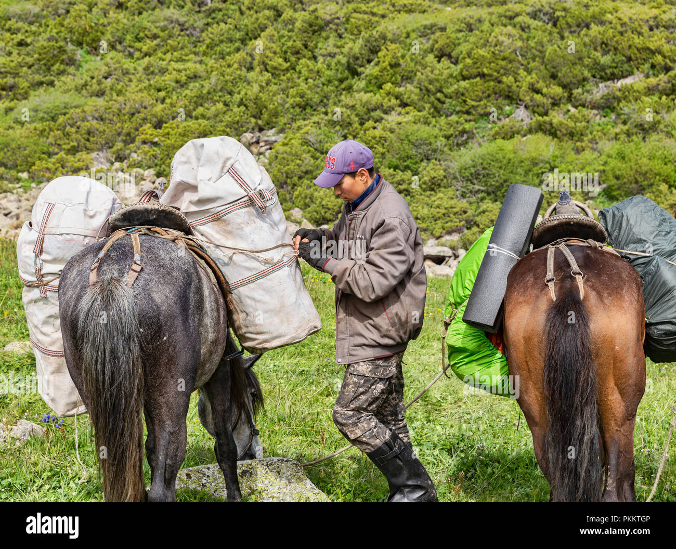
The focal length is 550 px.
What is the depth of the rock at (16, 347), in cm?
619.1
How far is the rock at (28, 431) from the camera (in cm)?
444.1
